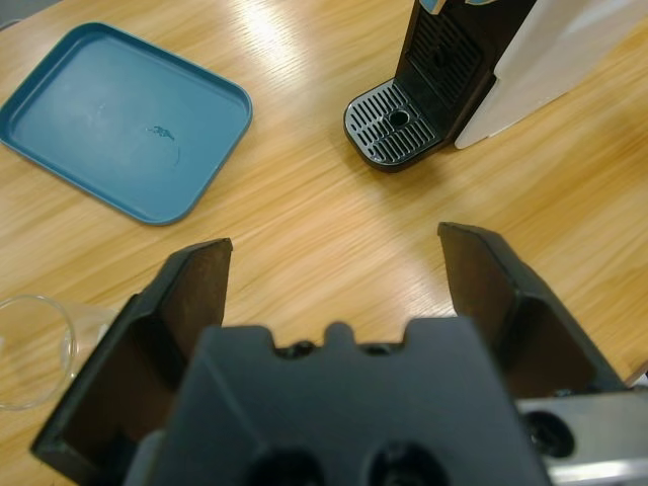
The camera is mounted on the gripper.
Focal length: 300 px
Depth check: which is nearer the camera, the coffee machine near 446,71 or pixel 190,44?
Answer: the coffee machine near 446,71
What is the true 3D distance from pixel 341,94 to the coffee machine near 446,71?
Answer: 12.0 cm
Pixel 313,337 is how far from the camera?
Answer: 27.3 cm
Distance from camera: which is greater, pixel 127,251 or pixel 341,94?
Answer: pixel 341,94
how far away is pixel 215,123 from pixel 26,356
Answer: 27.9 cm
